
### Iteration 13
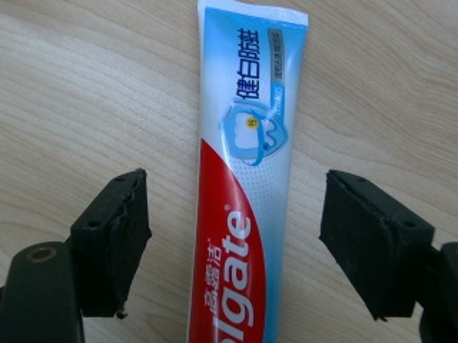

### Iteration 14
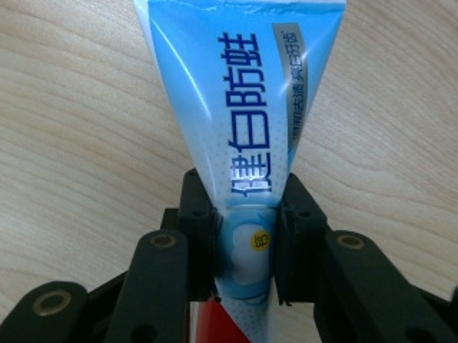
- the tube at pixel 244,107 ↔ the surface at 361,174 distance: 3.5 inches
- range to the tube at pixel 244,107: 2.9 inches
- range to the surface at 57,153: 5.4 inches
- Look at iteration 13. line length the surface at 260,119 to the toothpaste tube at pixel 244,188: 1.3 inches
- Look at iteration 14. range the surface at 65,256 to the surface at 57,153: 1.9 inches
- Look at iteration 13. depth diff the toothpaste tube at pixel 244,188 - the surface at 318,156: -1.3 inches
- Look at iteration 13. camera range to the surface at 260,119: 5.4 inches
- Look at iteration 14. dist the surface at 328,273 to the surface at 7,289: 6.0 inches
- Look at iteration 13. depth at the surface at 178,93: 6.2 inches
